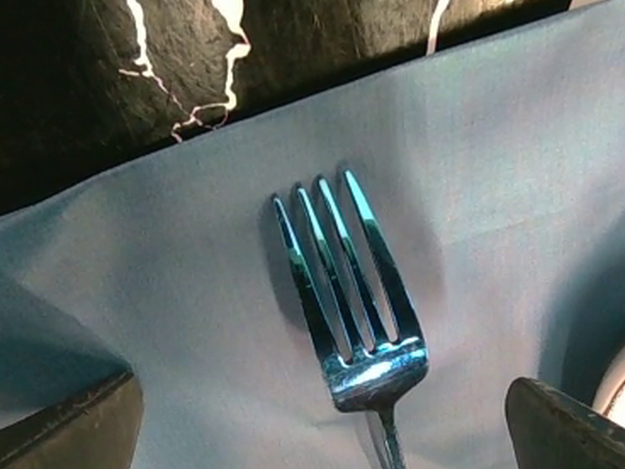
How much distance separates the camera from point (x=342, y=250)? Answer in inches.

About 5.6 inches.

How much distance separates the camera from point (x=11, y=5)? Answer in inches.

About 4.0 inches.

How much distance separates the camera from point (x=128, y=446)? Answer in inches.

About 5.6 inches.

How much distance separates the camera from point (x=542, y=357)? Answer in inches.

About 7.5 inches.

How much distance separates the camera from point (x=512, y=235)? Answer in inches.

About 6.3 inches.

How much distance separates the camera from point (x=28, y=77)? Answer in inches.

About 4.3 inches.

